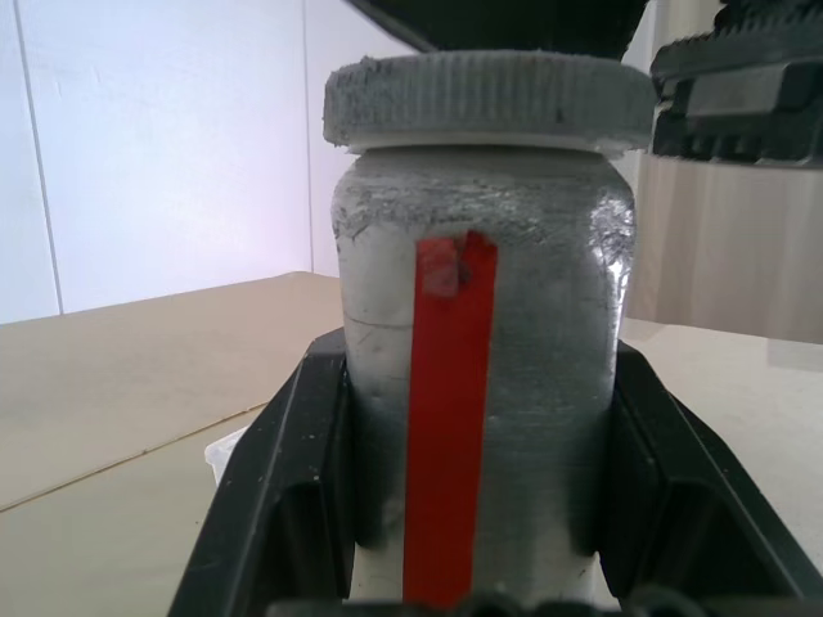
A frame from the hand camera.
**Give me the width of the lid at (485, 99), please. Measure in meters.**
0.010 meters

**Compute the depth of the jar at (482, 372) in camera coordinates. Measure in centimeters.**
6.2 centimeters

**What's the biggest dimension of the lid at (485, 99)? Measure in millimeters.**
43 millimeters

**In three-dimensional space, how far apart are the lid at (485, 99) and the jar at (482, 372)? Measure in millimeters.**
32 millimeters

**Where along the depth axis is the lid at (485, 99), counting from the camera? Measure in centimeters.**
5.7 centimeters

